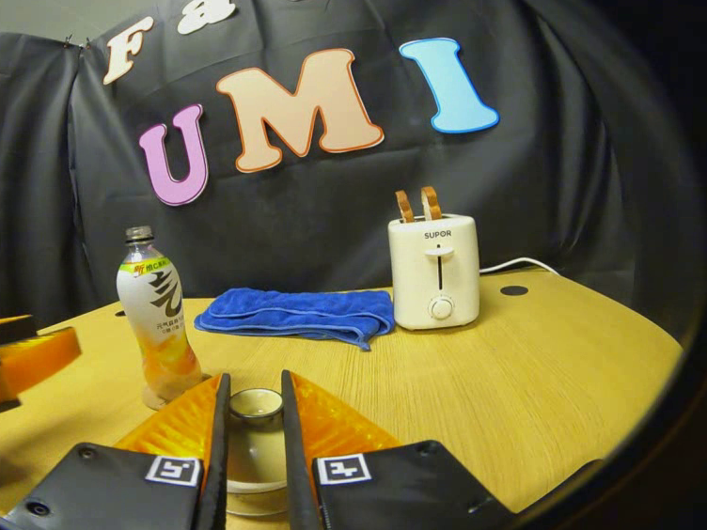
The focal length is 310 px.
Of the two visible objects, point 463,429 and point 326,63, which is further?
point 326,63

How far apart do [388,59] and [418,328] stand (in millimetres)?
733

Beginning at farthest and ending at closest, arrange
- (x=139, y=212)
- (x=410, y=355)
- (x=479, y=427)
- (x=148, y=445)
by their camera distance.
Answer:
(x=139, y=212) → (x=410, y=355) → (x=479, y=427) → (x=148, y=445)

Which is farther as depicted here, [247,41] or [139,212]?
[139,212]

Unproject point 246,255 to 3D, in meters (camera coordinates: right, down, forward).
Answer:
(-0.285, -0.029, 0.771)

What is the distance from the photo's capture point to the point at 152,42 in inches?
26.61

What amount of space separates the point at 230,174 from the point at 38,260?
2.757ft

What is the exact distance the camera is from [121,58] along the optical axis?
69.8cm

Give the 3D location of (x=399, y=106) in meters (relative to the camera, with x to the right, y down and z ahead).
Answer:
(0.143, -0.432, 0.652)

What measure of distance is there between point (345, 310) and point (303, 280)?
12.99 inches

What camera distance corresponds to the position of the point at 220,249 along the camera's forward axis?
30.38 inches

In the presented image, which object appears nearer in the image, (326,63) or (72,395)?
(72,395)

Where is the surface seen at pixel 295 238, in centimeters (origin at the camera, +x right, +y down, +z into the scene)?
(-14.6, -7.7, 75.1)

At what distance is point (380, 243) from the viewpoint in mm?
743

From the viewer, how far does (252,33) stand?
0.638 metres

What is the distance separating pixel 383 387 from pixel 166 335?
0.223 metres

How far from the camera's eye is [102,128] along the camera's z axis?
0.740m

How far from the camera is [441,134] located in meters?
0.643

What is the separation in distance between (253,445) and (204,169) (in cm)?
83.1

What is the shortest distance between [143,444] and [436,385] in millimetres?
279

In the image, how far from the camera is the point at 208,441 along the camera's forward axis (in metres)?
0.077

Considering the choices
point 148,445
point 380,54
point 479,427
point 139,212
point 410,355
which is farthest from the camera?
point 139,212

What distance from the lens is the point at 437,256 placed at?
15.48 inches
